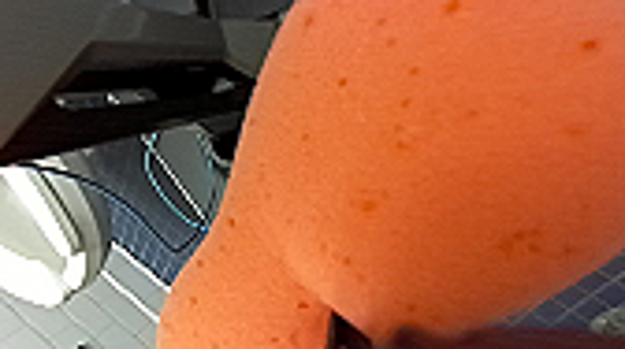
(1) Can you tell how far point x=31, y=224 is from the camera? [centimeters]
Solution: Around 63.7 centimeters.
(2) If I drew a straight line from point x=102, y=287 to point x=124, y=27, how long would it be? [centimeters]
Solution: About 110.8 centimeters apart.
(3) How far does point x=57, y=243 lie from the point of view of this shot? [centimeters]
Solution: Roughly 57.0 centimeters from the viewpoint.
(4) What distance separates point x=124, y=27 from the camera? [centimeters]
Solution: It's about 19.0 centimeters away.
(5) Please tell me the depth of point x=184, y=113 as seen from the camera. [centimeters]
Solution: I'd say 23.3 centimeters.
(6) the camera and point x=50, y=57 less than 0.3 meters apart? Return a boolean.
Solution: true
